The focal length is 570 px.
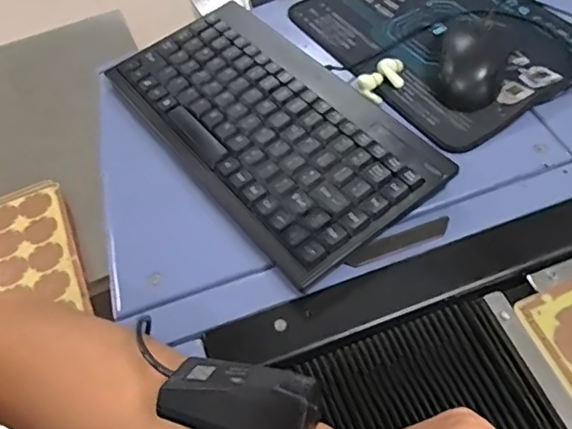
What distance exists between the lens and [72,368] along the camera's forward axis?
12.21 inches

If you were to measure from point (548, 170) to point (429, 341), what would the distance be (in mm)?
174

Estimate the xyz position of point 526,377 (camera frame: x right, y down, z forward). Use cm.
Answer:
(14.6, 9.9, 34.2)

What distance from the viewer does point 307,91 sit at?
0.460 m

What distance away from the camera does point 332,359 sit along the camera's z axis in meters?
0.352

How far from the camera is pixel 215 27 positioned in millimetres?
530

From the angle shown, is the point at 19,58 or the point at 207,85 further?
the point at 19,58

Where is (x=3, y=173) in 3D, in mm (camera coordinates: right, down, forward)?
(-431, -63, 882)

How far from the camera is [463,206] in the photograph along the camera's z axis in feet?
1.363

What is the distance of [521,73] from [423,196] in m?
0.177

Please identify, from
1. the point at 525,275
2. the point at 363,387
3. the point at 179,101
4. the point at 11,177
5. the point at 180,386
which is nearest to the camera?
the point at 180,386

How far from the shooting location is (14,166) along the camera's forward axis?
0.884 meters

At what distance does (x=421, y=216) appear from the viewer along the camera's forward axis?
413mm

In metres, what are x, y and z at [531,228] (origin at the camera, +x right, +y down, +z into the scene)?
(0.175, 0.010, 0.400)

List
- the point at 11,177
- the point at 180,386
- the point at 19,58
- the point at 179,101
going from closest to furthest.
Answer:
the point at 180,386
the point at 179,101
the point at 11,177
the point at 19,58

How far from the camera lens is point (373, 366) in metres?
0.351

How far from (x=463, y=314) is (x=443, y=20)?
316 millimetres

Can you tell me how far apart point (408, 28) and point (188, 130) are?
0.241 meters

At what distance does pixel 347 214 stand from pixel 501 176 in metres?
0.129

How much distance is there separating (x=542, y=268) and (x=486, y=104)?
0.511 ft

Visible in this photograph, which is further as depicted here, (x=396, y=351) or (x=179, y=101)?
(x=179, y=101)

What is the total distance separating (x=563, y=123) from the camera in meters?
0.452

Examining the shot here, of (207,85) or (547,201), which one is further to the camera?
(207,85)
